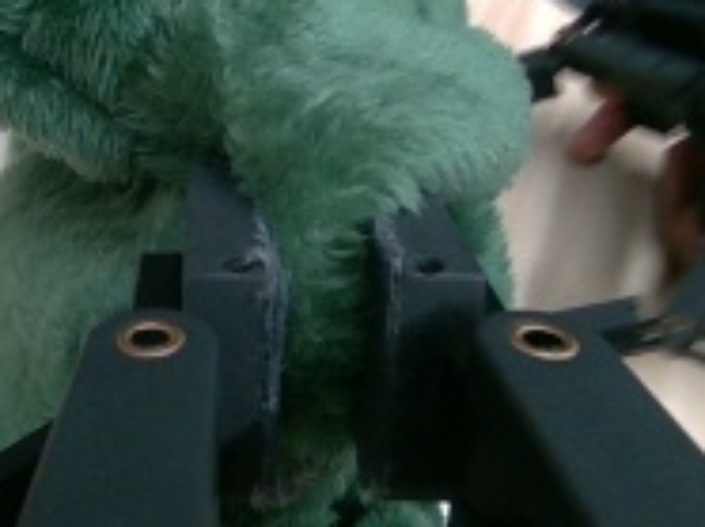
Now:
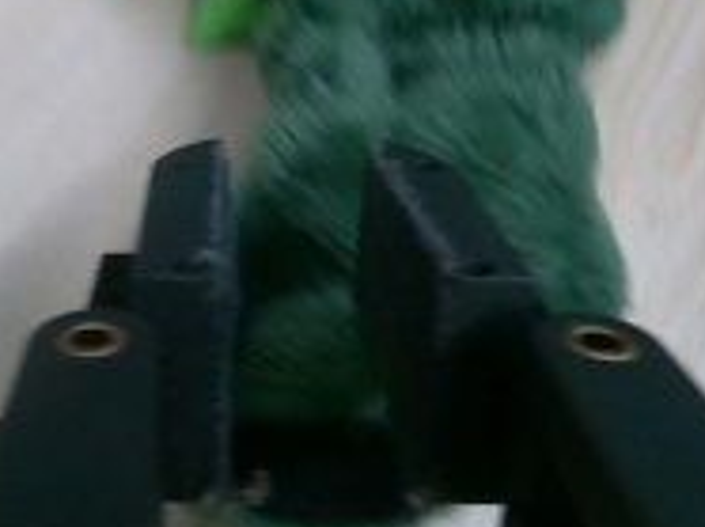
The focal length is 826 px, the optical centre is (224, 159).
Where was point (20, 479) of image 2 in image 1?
on the gripper
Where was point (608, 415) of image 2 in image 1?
on the gripper
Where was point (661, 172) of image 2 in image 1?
out of view
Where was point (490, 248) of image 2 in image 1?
on the gripper
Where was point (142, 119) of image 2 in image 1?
out of view
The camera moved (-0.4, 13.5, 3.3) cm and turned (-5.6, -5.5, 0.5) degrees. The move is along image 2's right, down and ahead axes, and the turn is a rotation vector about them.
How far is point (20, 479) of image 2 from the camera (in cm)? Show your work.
Same point in image 1: it moves with the camera, so can't triangulate
Depth ≈ 5.6 cm
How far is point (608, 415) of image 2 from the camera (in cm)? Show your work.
Same point in image 1: it moves with the camera, so can't triangulate
Depth ≈ 6.1 cm
